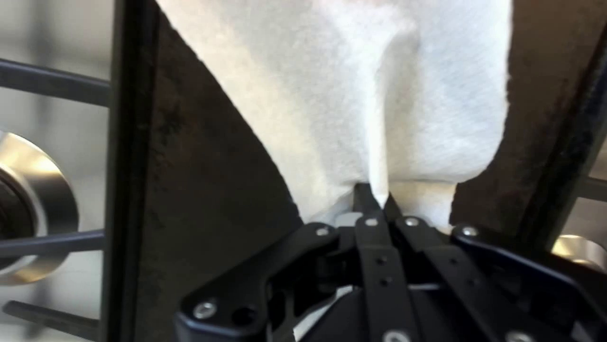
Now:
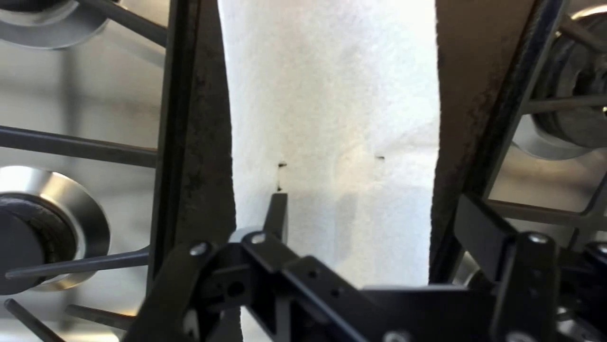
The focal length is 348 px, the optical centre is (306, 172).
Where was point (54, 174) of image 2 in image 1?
[12, 135]
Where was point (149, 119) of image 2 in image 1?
hidden
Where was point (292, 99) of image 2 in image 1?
out of view
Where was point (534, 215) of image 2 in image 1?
out of view
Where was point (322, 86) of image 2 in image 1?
out of view
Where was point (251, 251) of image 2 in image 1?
on the gripper
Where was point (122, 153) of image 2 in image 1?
[75, 85]
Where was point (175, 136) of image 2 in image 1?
[140, 47]
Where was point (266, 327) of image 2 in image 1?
on the gripper
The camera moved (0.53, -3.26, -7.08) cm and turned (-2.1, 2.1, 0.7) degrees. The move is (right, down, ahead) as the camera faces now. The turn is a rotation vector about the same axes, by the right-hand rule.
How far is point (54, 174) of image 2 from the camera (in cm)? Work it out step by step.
In image 1: (12, 135)
Lens distortion: small
With the camera's turn undone = (12, 135) rotated by (2.1, -2.1, -0.7) degrees = (-13, 124)
Shift in x = -13 - 54 = -67 px
Pixels from centre = -13 - 306 = -319 px
Depth = (focal length × move right - pixels from centre × move ahead) / shift = (348 × 0.53 - (-319) × (-7.08)) / (-67) = (184.44 - 2258.52) / (-67) = -2074.08 / (-67) = 31.0 cm
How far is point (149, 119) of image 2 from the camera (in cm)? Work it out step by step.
In image 1: hidden, so can't triangulate
Depth ≈ 29.4 cm
